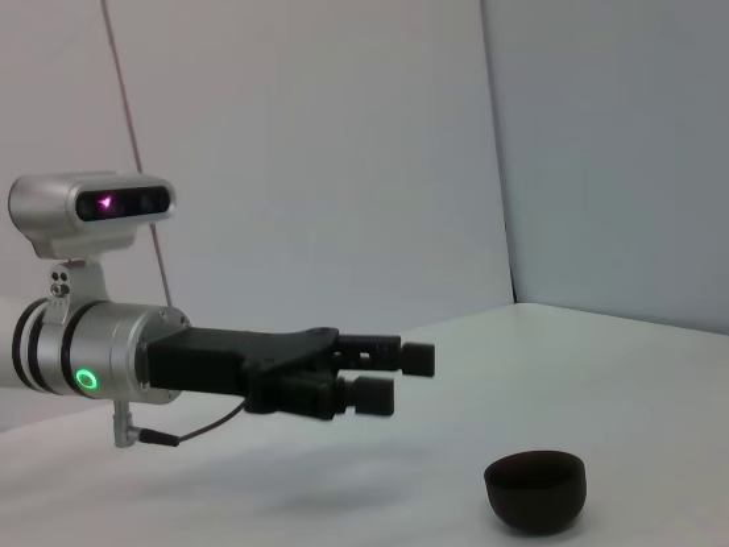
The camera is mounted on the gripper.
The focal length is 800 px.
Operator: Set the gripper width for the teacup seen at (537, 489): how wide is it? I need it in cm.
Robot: 4.8cm
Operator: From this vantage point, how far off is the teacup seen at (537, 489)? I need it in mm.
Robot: 382mm
